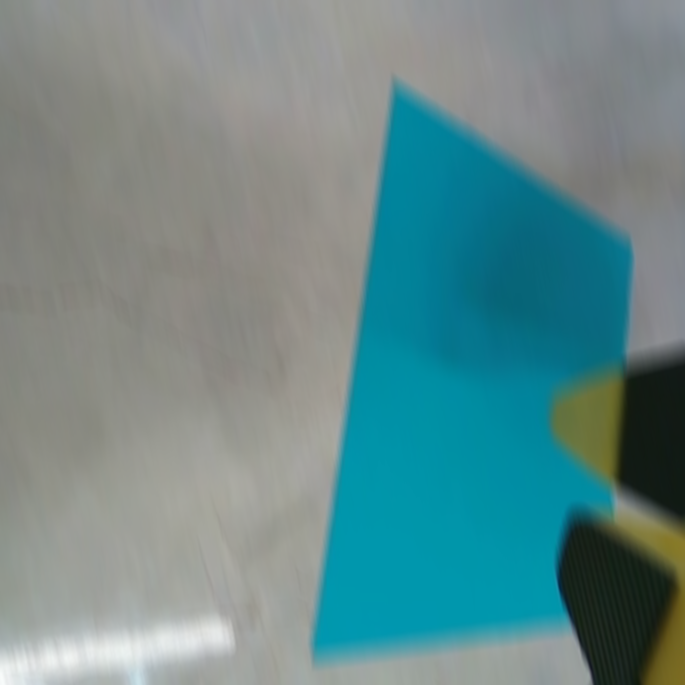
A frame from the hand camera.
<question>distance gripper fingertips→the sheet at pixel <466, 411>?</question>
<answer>Something like 165 mm.</answer>
